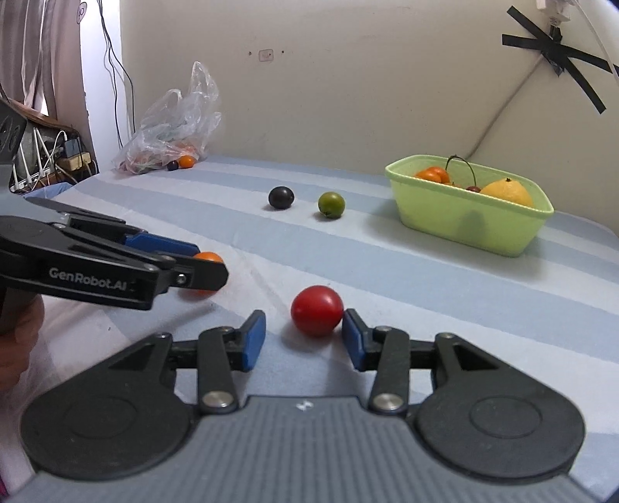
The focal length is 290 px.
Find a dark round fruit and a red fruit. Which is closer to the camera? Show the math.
Dark round fruit: at (280, 198), depth ≈ 30.5 cm
Red fruit: at (317, 310), depth ≈ 13.4 cm
Compare the depths: 13.4 < 30.5
Closer: red fruit
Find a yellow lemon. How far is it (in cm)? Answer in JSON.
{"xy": [508, 189], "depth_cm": 20.8}
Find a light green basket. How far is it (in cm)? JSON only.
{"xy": [497, 226], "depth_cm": 20.1}
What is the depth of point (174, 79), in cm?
56.8
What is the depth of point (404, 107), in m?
0.385
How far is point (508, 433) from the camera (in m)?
0.037
